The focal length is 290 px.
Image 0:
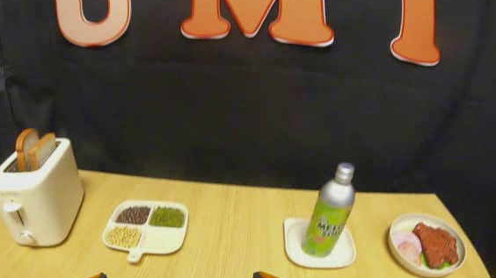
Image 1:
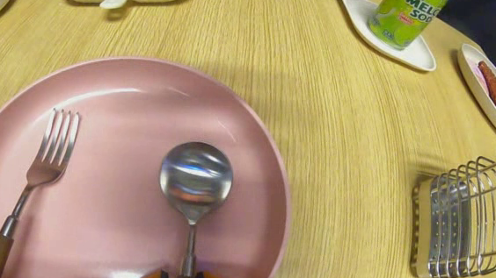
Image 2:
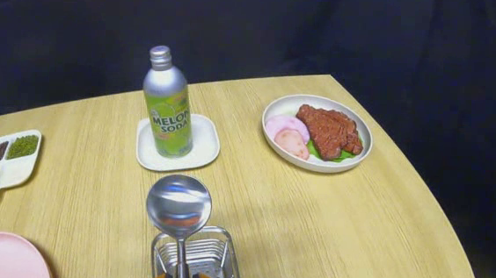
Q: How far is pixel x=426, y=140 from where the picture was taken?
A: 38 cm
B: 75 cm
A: B: 75 cm
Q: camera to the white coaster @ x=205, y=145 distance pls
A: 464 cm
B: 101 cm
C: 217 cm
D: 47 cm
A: D: 47 cm
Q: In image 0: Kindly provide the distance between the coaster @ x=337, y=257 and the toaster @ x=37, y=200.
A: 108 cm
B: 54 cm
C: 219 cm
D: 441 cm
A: B: 54 cm
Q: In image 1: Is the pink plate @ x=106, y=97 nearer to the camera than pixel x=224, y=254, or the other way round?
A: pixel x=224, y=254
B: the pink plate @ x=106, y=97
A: A: pixel x=224, y=254
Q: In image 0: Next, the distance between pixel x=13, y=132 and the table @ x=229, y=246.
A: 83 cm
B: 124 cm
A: A: 83 cm
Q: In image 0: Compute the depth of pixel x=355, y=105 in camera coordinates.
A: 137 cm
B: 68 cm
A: B: 68 cm
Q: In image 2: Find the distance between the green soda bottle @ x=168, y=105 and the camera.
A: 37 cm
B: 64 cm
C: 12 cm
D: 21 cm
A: A: 37 cm
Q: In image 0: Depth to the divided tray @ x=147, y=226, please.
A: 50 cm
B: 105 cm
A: A: 50 cm
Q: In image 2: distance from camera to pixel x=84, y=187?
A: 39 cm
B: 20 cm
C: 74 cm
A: A: 39 cm
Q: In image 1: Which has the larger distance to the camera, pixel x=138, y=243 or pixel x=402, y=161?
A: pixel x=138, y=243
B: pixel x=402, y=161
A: B: pixel x=402, y=161
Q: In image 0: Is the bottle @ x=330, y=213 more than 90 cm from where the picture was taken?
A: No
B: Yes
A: A: No
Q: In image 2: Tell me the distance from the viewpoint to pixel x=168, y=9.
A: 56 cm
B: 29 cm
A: A: 56 cm
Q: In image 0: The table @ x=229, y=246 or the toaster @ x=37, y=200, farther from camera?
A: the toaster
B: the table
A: B: the table
